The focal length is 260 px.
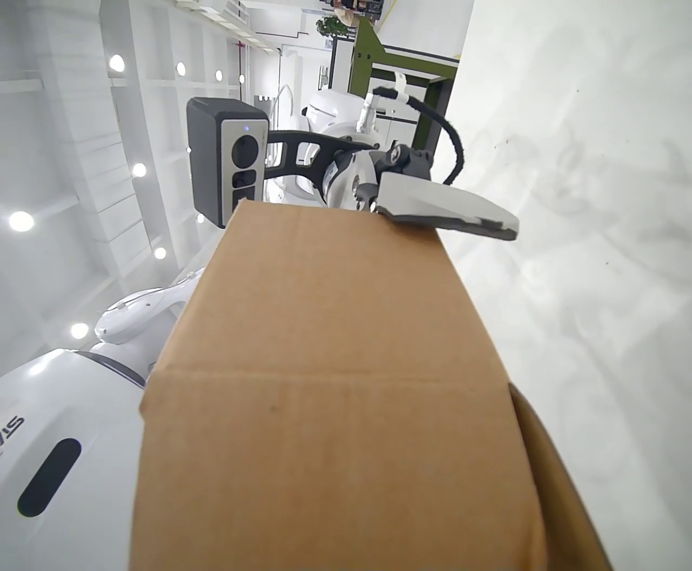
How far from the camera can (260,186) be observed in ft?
0.523

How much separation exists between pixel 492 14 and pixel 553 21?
149 millimetres

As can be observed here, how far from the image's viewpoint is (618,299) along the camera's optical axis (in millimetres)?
163

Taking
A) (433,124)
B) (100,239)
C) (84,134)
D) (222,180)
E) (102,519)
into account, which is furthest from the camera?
(100,239)

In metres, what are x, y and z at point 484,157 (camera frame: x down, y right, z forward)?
(-0.155, 0.194, 0.335)

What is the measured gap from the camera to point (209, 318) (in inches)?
2.49

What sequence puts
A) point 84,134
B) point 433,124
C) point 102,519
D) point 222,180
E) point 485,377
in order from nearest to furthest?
point 485,377
point 222,180
point 102,519
point 433,124
point 84,134

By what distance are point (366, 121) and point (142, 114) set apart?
4991 mm

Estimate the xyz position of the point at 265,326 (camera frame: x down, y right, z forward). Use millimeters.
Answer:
(13, -18, 62)

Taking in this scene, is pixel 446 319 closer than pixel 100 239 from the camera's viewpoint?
Yes

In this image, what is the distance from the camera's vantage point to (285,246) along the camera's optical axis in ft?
0.280

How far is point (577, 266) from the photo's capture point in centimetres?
19.8

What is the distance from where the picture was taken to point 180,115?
4.353m

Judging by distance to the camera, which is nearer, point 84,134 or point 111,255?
point 84,134

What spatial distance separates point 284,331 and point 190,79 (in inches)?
244.94

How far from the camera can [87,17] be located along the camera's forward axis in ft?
9.004

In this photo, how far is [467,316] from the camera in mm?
70

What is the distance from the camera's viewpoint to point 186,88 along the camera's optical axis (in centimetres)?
436.3

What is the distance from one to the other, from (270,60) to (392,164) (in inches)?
277.95

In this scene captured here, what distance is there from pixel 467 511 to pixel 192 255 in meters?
5.903

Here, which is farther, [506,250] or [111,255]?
[111,255]

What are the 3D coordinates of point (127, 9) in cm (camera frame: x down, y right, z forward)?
(-356.6, -285.6, 303.3)

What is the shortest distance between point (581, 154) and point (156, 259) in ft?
17.675
